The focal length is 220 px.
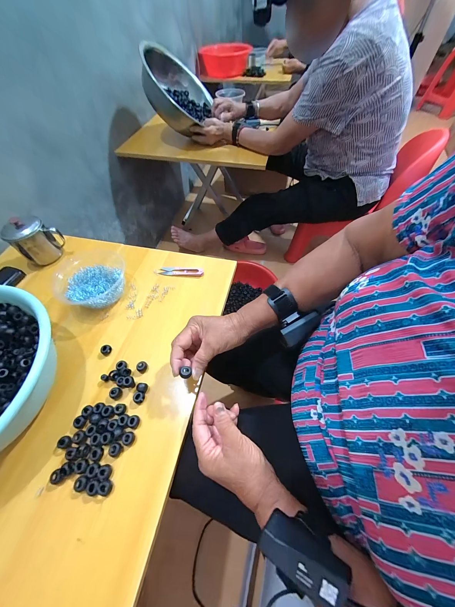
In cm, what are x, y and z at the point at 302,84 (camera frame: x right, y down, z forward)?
(28.2, -82.5, 84.2)

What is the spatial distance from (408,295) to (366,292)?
1.58 inches

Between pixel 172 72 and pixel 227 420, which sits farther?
pixel 172 72

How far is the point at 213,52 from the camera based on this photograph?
116.4 centimetres

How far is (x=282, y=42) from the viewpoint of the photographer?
5.191 ft

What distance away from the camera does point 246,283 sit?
1078 mm

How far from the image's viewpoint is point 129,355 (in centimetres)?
39.7

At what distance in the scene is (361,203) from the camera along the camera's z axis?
809 mm

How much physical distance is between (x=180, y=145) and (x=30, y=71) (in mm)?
434

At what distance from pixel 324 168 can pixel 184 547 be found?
1233 millimetres

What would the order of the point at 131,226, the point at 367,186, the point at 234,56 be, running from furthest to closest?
the point at 234,56 > the point at 131,226 > the point at 367,186

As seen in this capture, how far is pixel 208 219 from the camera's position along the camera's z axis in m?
1.41

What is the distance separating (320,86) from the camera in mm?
610

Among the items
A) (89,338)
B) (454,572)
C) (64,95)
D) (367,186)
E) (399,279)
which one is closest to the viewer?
(454,572)

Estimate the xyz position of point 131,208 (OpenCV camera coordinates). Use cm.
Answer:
(-44.9, -44.4, 104.5)

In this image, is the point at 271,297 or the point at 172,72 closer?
the point at 271,297

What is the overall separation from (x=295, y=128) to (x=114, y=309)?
75.7cm

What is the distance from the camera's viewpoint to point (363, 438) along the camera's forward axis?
7.41 inches

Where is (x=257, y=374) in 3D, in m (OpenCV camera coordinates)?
(0.072, 0.171, 0.535)

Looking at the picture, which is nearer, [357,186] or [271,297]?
[271,297]

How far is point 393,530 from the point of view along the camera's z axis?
0.15m

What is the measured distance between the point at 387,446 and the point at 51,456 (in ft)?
1.39

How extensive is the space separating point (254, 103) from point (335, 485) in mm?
1169
